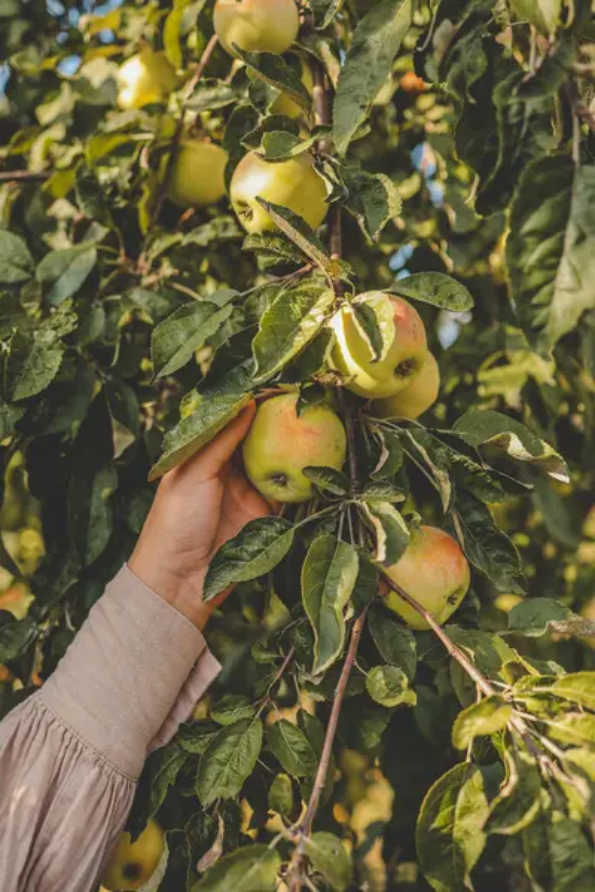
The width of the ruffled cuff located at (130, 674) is 10.5 cm.
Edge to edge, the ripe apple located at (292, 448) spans 6.9 cm.
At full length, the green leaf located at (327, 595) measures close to 8.4 cm.
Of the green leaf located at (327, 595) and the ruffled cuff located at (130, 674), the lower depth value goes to the green leaf.
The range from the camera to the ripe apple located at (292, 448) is 92.3 cm.
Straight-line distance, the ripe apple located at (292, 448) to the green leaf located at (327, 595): 13.4 cm.
